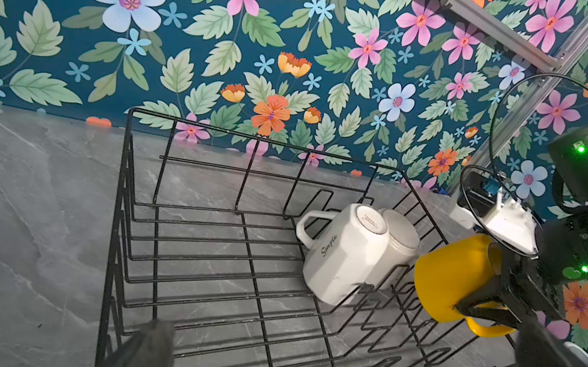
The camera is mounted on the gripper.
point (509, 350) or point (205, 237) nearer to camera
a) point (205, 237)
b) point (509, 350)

a) point (205, 237)

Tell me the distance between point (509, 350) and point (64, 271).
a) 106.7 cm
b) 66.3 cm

b) 66.3 cm

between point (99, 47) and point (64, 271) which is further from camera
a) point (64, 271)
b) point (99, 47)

b) point (99, 47)

